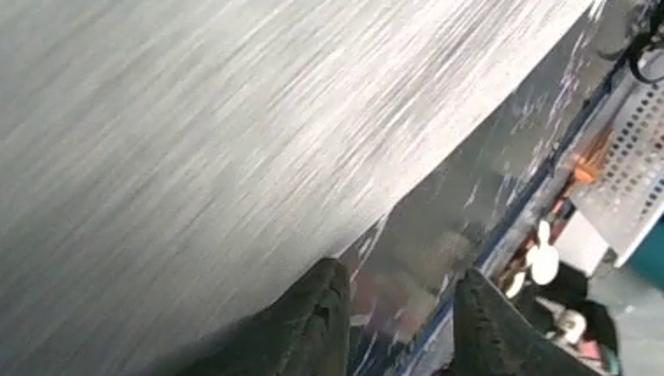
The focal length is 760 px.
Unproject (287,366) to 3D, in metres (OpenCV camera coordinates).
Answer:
(-0.005, 0.022, 0.093)

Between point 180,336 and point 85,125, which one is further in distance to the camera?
point 180,336

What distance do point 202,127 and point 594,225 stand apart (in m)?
0.921

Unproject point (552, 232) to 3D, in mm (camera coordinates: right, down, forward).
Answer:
(268, 54, 900)

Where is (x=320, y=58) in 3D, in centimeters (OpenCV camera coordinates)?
(-0.1, -1.5, 9.0)

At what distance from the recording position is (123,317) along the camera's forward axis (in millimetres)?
85

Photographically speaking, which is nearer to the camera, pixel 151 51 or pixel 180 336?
pixel 151 51

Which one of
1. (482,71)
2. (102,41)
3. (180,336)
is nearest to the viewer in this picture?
(102,41)

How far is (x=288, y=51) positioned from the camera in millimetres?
82

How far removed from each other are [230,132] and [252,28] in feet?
0.042

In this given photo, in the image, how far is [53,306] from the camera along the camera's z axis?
7.3cm

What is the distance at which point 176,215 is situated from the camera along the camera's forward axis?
82mm

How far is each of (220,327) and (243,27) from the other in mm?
54

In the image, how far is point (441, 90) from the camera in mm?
142

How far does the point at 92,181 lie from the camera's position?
0.218 feet

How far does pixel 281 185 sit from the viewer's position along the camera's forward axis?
0.103m

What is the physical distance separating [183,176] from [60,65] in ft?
0.083

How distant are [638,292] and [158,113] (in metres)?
3.115

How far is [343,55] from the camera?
9.5 cm

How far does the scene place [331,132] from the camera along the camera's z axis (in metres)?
0.107

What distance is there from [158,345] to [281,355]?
1.6cm

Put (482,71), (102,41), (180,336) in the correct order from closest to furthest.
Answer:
(102,41)
(180,336)
(482,71)
